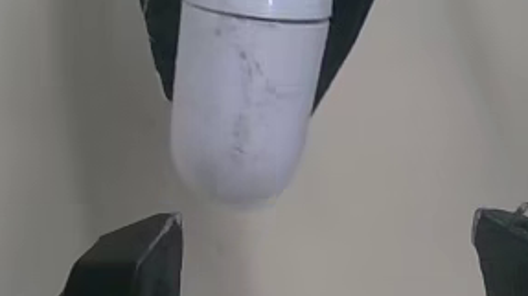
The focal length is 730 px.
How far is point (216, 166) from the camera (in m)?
0.102
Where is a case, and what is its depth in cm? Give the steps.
Location: (249, 56)
Edges: (178, 45), (320, 62)
Apparent span = sqrt((320 - 178)^2 + (62 - 45)^2) = 143 px
Physical span: about 2.0 cm
Distance = focal length * physical span / apparent span = 730 * 2.0 / 143 = 10.2 cm
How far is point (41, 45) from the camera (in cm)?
22.1
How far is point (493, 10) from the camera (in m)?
0.250
